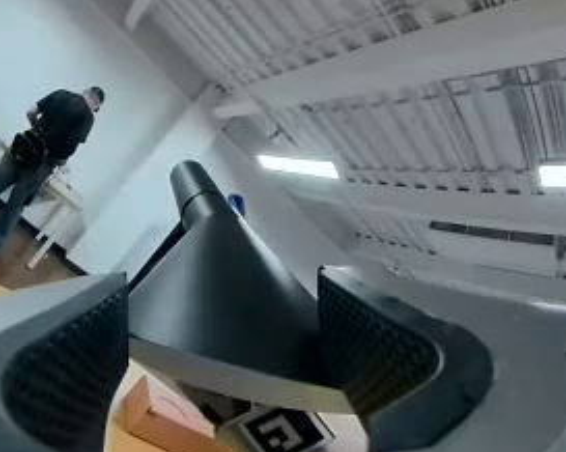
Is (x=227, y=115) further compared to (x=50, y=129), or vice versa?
(x=227, y=115)

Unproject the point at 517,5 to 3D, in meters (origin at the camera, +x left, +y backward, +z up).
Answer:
(-1.308, -1.204, 1.017)

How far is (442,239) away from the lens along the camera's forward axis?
11.939ft

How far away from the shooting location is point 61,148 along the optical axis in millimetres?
2150

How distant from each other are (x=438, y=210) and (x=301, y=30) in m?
2.29

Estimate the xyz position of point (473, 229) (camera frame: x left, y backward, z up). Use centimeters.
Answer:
(-201.5, -326.2, -13.7)

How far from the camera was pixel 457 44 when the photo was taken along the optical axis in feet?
4.69

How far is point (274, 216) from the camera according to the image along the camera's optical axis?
502.6 cm

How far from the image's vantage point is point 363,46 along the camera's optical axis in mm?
2085

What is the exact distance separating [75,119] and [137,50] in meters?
1.67

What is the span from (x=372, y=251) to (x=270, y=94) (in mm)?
3599

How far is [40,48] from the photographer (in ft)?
8.10

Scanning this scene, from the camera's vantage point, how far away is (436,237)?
3673 mm

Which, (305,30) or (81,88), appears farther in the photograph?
(81,88)

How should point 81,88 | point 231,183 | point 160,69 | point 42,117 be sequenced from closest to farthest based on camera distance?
1. point 42,117
2. point 81,88
3. point 160,69
4. point 231,183

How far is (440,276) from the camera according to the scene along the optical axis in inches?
182.16

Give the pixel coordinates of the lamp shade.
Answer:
[229,295]

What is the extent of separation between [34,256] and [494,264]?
16.185 feet
